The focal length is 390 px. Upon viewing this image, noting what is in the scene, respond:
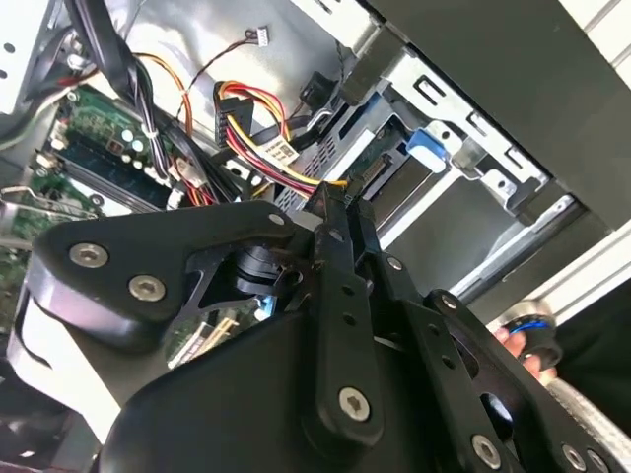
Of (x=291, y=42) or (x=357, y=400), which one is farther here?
(x=291, y=42)

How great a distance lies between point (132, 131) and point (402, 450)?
0.953ft

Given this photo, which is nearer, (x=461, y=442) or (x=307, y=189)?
(x=461, y=442)

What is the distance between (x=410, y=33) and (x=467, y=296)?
121mm

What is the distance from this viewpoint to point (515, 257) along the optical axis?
175 millimetres

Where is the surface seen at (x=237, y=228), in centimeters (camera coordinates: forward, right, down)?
(9.9, -1.9, -0.2)

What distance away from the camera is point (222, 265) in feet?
0.352

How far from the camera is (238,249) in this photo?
0.105 m

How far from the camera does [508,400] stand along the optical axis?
0.094 m

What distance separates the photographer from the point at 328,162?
183 millimetres

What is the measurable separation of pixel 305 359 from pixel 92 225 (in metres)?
0.049

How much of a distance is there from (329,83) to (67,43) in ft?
0.515

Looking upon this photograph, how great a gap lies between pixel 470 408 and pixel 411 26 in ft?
0.350

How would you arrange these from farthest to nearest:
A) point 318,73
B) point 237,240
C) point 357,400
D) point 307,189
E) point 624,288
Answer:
point 624,288
point 318,73
point 307,189
point 237,240
point 357,400

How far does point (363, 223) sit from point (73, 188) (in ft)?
0.903

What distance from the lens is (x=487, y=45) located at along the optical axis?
4.82 inches

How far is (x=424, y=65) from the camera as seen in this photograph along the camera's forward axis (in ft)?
0.423

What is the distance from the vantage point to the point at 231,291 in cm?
10.6

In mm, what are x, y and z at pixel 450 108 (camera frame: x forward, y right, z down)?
(138, 48, -45)

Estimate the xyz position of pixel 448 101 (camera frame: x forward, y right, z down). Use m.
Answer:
(0.136, 0.047, -0.046)

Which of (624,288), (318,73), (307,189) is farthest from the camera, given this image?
(624,288)

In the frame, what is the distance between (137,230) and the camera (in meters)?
0.081

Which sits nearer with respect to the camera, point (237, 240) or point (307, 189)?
point (237, 240)
